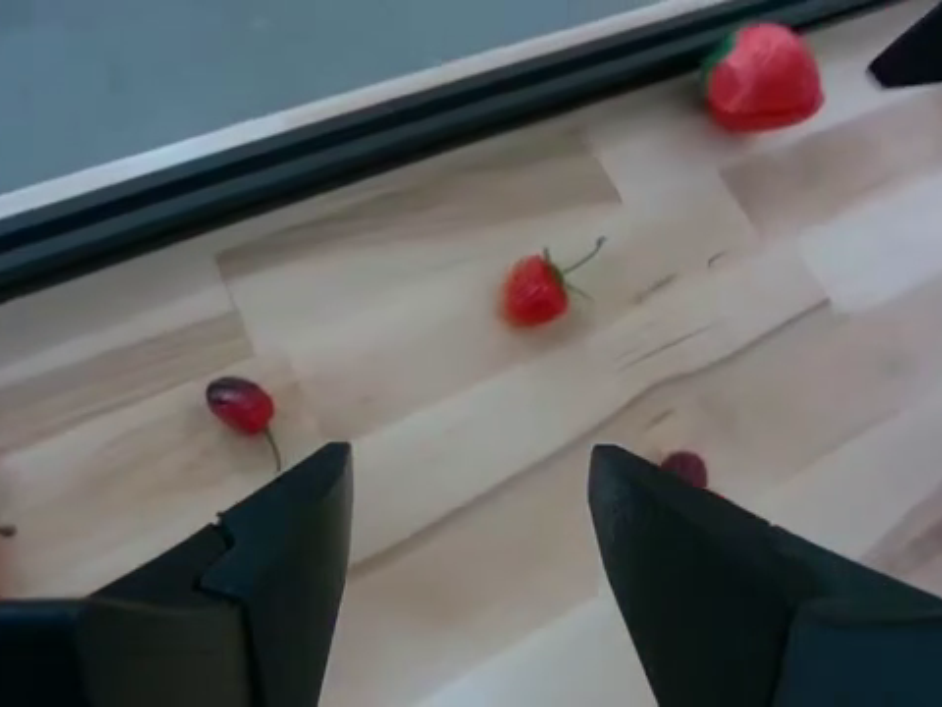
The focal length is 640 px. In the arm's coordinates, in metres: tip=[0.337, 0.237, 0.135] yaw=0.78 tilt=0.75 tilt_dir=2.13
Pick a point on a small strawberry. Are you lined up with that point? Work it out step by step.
Small strawberry: pixel (534, 287)
Going straight down, the gripper lands at: (375, 544)
Error right in the image ~ 0.057 m
Error up in the image ~ 0.093 m
Image right, in the arm's axes = (cos(yaw), sin(yaw)) = (cos(0.78), sin(0.78)) = (0.711, 0.703)
Image up, in the arm's axes = (-sin(yaw), cos(yaw)) = (-0.703, 0.711)
Move = error right * image right + error up * image up = 0.057 * (0.711, 0.703) + 0.093 * (-0.703, 0.711) = (-0.025, 0.106) m
Target = tip + move = (0.337, 0.237) + (-0.025, 0.106) = (0.312, 0.343) m
Length of the move = sqrt((-0.025)**2 + 0.106**2) = 0.109 m
Lined up (within 0.02 m)? 0.109 >= 0.02, so no
